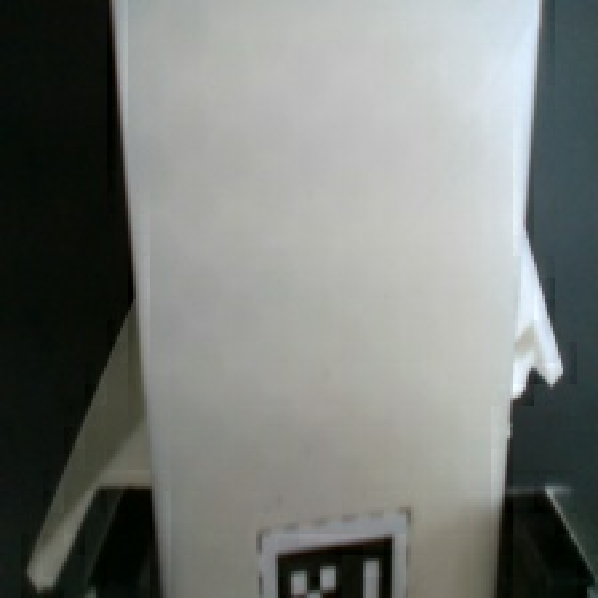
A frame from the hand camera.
Checking: how far is the point at column 17, row 268 from my camera right now in millimetres? Return JSON. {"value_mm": 200}
Checking: how far is the point at column 6, row 140 from my camera right now in millimetres? Return JSON. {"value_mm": 191}
Checking: how far is the point at column 9, row 241 from my camera right now in millimetres? Return JSON. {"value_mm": 198}
Checking: how far is the point at column 9, row 319 from my camera right now in millimetres? Return JSON. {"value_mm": 203}
